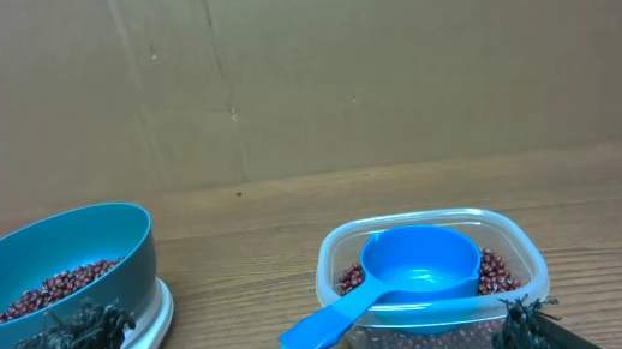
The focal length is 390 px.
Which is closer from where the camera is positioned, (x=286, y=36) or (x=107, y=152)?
(x=286, y=36)

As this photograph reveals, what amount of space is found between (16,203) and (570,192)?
895mm

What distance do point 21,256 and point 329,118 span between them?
419 mm

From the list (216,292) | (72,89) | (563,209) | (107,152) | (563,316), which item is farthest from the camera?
(107,152)

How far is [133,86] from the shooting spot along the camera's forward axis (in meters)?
0.609

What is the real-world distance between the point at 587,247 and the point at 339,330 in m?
0.290

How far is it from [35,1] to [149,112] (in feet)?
0.710

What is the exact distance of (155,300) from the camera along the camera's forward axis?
1.155ft

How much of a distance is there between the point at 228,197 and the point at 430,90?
346 mm

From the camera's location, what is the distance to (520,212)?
0.444 metres

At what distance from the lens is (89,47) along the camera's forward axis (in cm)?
59.0

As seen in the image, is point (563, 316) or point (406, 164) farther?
point (406, 164)

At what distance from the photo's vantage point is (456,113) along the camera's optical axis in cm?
58.4

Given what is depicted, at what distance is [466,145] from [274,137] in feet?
0.986

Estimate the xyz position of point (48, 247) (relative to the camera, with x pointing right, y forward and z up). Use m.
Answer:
(-0.262, 0.386, -0.073)

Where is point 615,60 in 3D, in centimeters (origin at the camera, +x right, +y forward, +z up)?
(42.5, 53.9, 15.9)

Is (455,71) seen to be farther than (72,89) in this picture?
No

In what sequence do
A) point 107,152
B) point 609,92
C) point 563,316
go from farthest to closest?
1. point 107,152
2. point 609,92
3. point 563,316

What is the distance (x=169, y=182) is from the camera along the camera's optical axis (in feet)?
2.208

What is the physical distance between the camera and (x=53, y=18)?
1.895 feet

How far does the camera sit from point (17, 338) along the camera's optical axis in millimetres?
255

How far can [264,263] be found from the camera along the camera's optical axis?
1.433 feet

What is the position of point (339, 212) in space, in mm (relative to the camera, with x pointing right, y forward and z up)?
(37, 512, -51)
